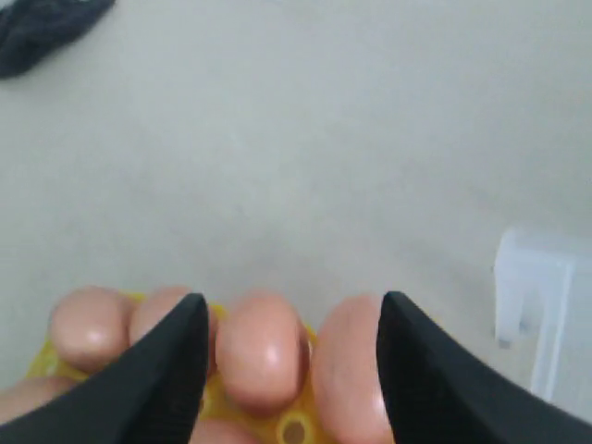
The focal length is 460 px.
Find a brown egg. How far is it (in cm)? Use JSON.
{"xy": [89, 323], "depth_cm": 23.1}
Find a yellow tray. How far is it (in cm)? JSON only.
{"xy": [297, 425], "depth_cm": 19.6}
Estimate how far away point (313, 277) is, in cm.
28.8
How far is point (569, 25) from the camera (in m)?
0.353
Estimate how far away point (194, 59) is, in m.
0.501
